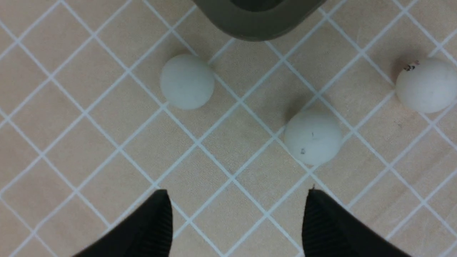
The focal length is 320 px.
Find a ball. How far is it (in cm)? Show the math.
Location: (186, 76)
Edges: (187, 54), (187, 109)
Span in the image = 109 - 54 = 55 px
True span ≈ 4.0 cm
Distance = focal length · true span / span in the image = 320 · 4.0 / 55 = 23.3 cm
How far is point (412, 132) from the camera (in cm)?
26.0
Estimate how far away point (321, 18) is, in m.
0.26
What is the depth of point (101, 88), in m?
0.26
